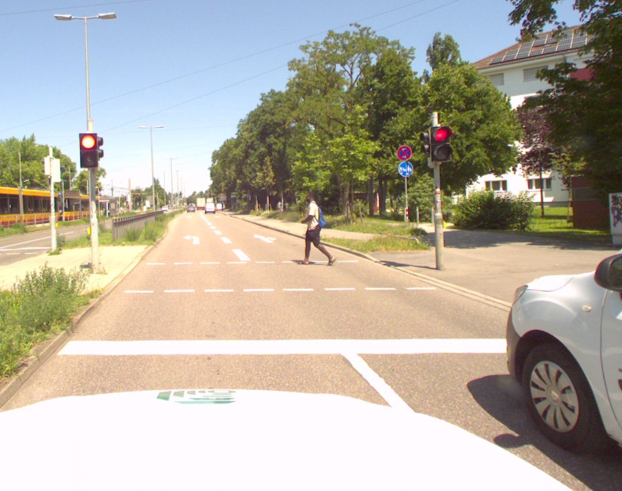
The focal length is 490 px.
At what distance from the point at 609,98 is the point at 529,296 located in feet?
47.9

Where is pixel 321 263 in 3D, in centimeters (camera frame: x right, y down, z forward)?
(11, 43, 1268)

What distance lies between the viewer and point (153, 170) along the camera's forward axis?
42.0 m

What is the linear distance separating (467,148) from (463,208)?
11.0 metres

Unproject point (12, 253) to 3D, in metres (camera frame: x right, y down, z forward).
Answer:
(-10.83, 0.37, 15.83)

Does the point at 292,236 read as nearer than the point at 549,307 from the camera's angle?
No

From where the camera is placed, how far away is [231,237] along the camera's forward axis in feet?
72.9

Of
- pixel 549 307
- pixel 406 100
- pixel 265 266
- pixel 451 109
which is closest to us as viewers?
pixel 549 307

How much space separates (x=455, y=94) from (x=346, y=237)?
58.4 feet

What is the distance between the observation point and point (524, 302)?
3.81m

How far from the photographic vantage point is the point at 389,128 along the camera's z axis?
40761mm

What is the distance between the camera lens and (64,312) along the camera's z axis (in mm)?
5473

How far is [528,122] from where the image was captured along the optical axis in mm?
37849

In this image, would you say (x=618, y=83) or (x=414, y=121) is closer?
(x=618, y=83)

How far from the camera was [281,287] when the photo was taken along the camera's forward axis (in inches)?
354

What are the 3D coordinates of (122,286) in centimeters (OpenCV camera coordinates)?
(-351, 79, 858)

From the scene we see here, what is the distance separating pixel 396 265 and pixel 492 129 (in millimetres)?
23160

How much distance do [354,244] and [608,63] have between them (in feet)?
28.2

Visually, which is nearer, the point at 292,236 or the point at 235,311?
the point at 235,311

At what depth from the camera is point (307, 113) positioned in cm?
3896

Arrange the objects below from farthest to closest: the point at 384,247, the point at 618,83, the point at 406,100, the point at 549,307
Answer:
1. the point at 406,100
2. the point at 618,83
3. the point at 384,247
4. the point at 549,307

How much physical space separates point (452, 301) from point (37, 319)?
19.8ft

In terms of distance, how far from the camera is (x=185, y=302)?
297 inches
